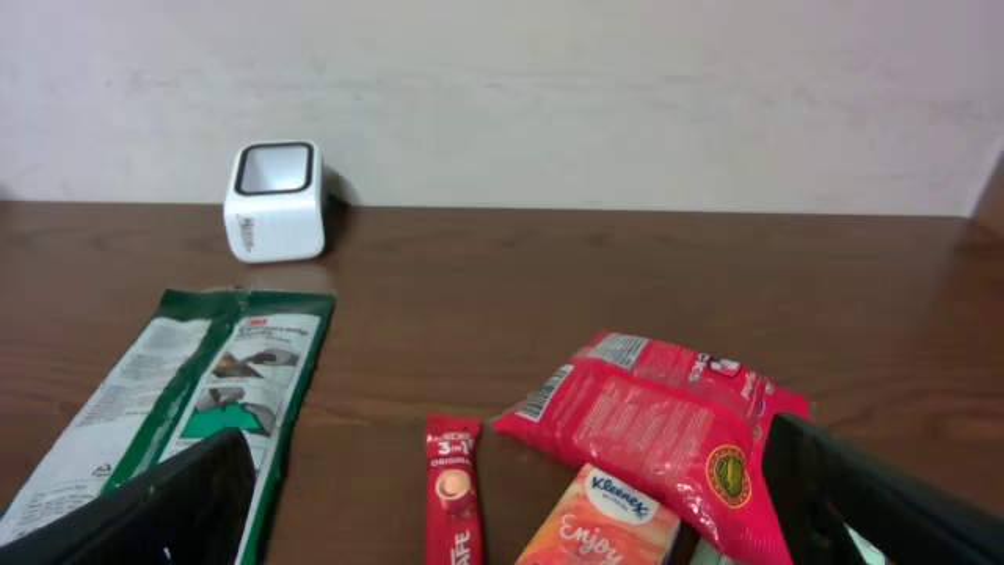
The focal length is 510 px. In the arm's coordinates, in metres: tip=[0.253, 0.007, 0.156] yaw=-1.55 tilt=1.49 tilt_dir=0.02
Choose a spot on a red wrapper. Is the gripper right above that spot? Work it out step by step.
Red wrapper: at (451, 433)
Where the gripper would land: below the picture
Gap right in the picture ≈ -0.029 m
Gap up in the picture ≈ 0.151 m
Picture right, in the arm's axes = (cos(yaw), sin(yaw)) = (cos(-1.55), sin(-1.55)) = (0.021, -1.000)
Picture up, in the arm's axes = (-sin(yaw), cos(yaw)) = (1.000, 0.021)
Move = gap right × picture right + gap up × picture up = -0.029 × (0.021, -1.000) + 0.151 × (1.000, 0.021) = (0.150, 0.032) m
Goal = tip + move = (0.253, 0.007) + (0.150, 0.032) = (0.403, 0.039) m
Length of the move = √(0.150² + 0.032²) = 0.153 m
Lined up (within 0.02 m)? 0.153 ≥ 0.02, so no
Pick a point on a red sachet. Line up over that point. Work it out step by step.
Red sachet: at (653, 410)
Where the gripper would land: below the picture
Gap right in the picture ≈ 0.083 m
Gap up in the picture ≈ 0.141 m
Picture right, in the arm's axes = (cos(yaw), sin(yaw)) = (cos(-1.55), sin(-1.55)) = (0.021, -1.000)
Picture up, in the arm's axes = (-sin(yaw), cos(yaw)) = (1.000, 0.021)
Move = gap right × picture right + gap up × picture up = 0.083 × (0.021, -1.000) + 0.141 × (1.000, 0.021) = (0.143, -0.080) m
Goal = tip + move = (0.253, 0.007) + (0.143, -0.080) = (0.396, -0.073) m
Length of the move = √(0.143² + (-0.080)²) = 0.164 m
Lined up already (within 0.02 m)? 0.164 ≥ 0.02, so no
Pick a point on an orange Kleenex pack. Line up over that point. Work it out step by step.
Orange Kleenex pack: at (607, 526)
Where the gripper would land: below the picture
Gap right in the picture ≈ 0.050 m
Gap up in the picture ≈ 0.082 m
Picture right, in the arm's axes = (cos(yaw), sin(yaw)) = (cos(-1.55), sin(-1.55)) = (0.021, -1.000)
Picture up, in the arm's axes = (-sin(yaw), cos(yaw)) = (1.000, 0.021)
Move = gap right × picture right + gap up × picture up = 0.050 × (0.021, -1.000) + 0.082 × (1.000, 0.021) = (0.083, -0.048) m
Goal = tip + move = (0.253, 0.007) + (0.083, -0.048) = (0.336, -0.041) m
Length of the move = √(0.083² + (-0.048)²) = 0.096 m
Lined up already (within 0.02 m)? 0.096 ≥ 0.02, so no
